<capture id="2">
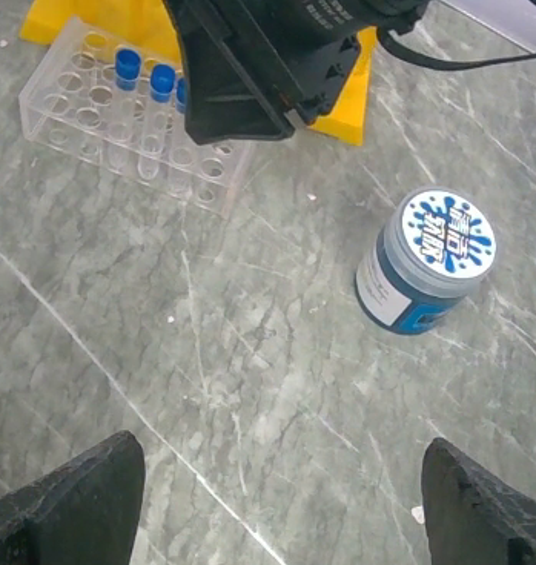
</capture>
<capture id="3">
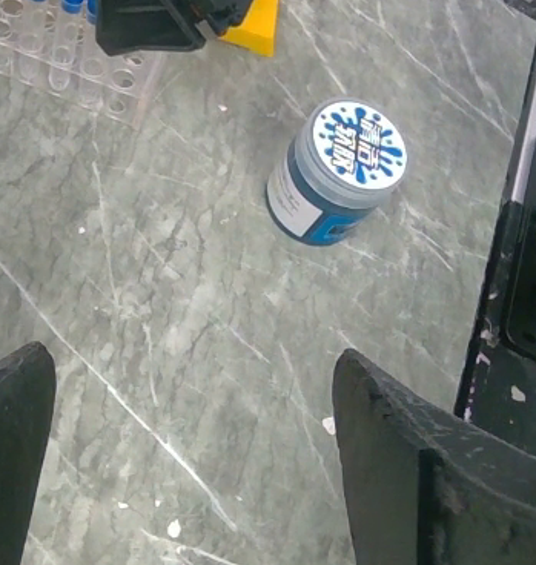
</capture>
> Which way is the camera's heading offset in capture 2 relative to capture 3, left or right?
left
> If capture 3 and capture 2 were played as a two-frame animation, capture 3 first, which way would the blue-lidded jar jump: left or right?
right
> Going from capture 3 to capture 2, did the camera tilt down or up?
up
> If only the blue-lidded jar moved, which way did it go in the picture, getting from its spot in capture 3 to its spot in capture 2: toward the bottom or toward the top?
toward the bottom
